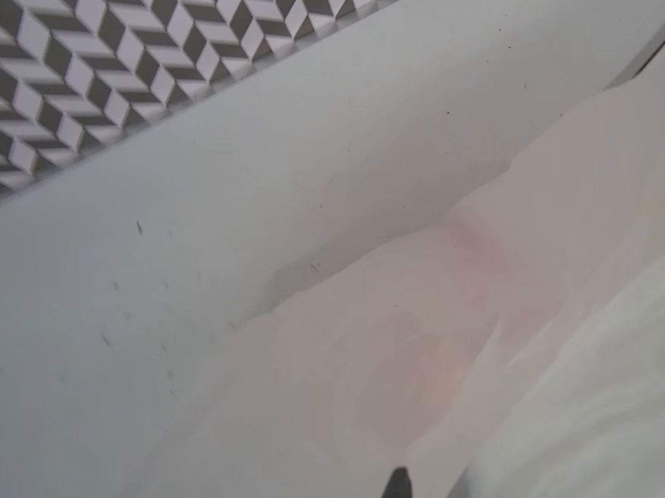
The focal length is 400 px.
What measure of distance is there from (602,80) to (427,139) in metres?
0.157

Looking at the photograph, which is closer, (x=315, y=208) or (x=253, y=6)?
(x=315, y=208)

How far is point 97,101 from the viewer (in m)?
0.446

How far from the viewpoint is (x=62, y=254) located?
42.9 cm

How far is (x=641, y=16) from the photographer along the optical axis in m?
0.311

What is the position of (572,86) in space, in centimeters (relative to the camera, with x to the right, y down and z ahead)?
(20.7, -13.2, 31.1)

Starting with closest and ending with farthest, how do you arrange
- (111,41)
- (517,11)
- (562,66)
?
1. (562,66)
2. (517,11)
3. (111,41)

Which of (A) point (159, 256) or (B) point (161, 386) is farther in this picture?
(A) point (159, 256)

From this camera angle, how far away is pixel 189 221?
392mm

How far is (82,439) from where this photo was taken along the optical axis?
0.354 meters

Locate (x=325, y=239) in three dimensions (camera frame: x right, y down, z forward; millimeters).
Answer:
(-1, -6, 339)

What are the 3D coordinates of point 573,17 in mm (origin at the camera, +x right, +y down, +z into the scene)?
(223, -202, 334)

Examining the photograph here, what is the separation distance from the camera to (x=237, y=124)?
1.363 feet

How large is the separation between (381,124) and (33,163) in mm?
359

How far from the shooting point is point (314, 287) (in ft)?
1.075

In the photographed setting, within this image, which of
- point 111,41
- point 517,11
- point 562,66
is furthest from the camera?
point 111,41

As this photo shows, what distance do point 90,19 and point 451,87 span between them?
30.8 centimetres

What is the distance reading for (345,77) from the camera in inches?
15.57

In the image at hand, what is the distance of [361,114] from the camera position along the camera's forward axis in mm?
374

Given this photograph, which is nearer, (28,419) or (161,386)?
(161,386)

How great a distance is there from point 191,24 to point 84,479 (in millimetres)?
363

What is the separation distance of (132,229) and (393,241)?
24.4cm

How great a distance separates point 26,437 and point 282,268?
23.0 cm
